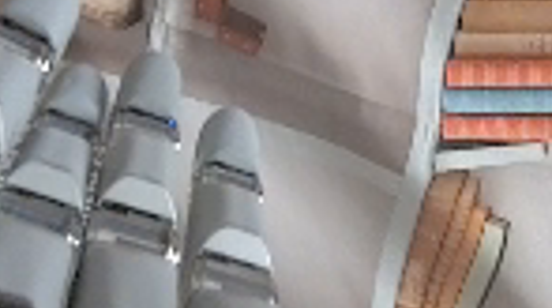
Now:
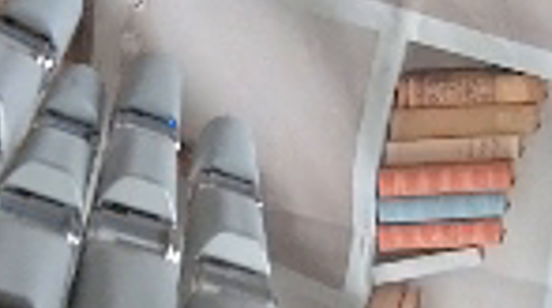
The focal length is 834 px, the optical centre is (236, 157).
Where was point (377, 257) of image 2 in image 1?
[440, 145]
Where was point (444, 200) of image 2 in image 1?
[512, 94]
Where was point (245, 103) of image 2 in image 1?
out of view
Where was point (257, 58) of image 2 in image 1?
out of view
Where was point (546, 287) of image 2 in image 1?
out of view
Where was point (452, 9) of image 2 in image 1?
out of view
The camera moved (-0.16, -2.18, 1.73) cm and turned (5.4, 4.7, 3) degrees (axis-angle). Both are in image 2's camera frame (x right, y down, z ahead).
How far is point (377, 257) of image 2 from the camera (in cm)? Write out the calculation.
Match in image 1: (440, 145)
Lens distortion: small, but non-square pixels can throw off triangulation
Depth ≈ 58.3 cm
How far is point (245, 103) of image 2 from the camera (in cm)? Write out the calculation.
Match in image 1: out of view, so can't triangulate
Depth ≈ 57.4 cm
